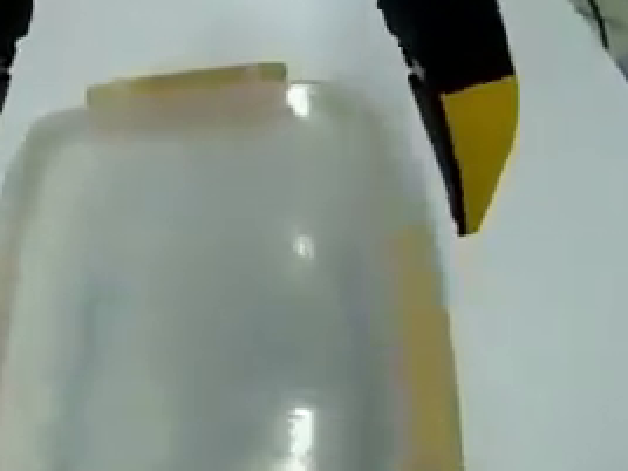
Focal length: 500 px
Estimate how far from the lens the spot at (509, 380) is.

Approximately 168 mm.

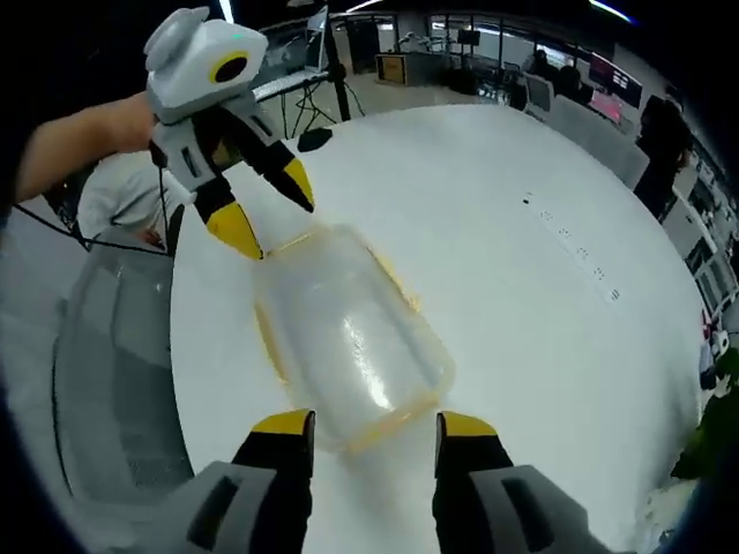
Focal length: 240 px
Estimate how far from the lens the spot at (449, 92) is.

Approximately 2557 mm.

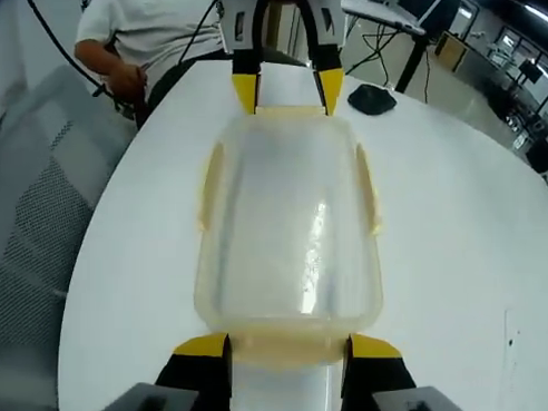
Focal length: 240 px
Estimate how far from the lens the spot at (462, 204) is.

Approximately 277 mm.

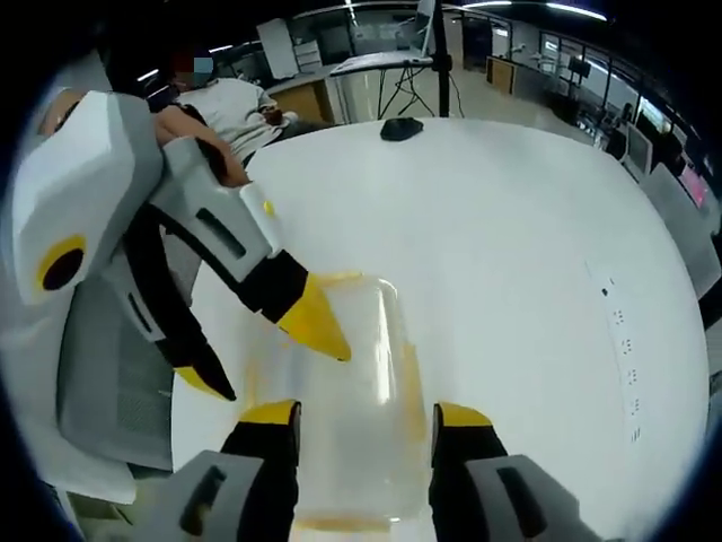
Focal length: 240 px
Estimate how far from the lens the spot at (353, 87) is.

Approximately 1431 mm.

